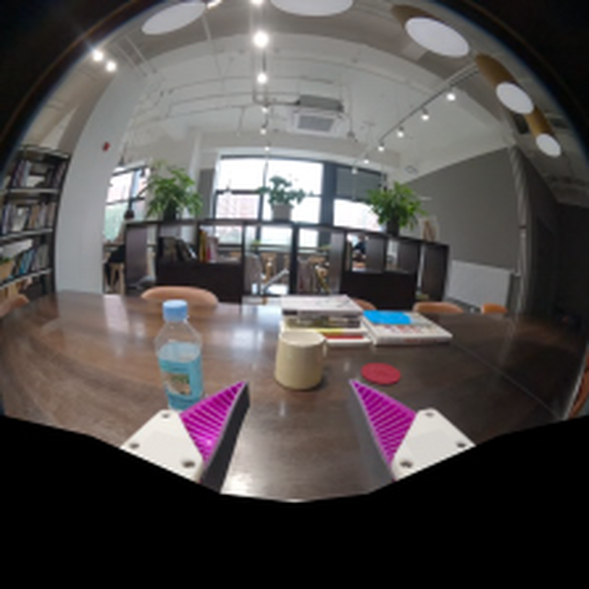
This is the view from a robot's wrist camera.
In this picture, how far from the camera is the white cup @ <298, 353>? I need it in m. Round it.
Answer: Looks like 0.38 m.
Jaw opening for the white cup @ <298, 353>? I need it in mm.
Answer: I'd say 78 mm.
